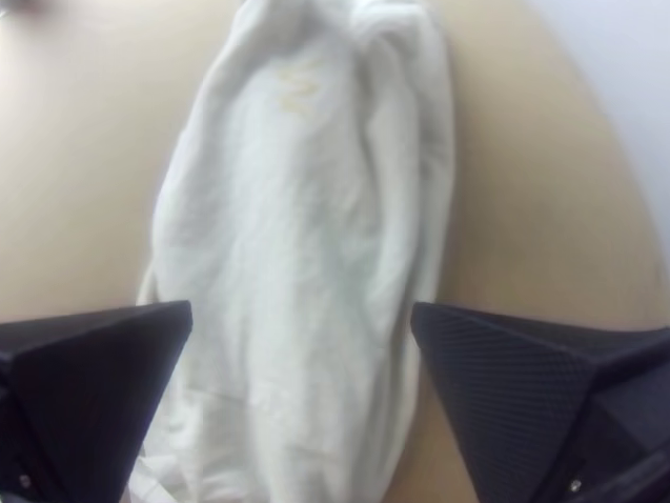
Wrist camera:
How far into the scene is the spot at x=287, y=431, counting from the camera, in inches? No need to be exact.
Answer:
Around 6 inches
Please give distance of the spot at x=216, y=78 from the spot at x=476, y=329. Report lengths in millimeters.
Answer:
Around 217 millimeters
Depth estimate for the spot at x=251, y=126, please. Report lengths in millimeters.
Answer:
Around 202 millimeters
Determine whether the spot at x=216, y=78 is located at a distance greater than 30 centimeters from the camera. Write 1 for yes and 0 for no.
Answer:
0
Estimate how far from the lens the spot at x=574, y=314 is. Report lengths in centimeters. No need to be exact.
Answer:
Around 29 centimeters
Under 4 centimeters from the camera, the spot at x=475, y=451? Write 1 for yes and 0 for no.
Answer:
0
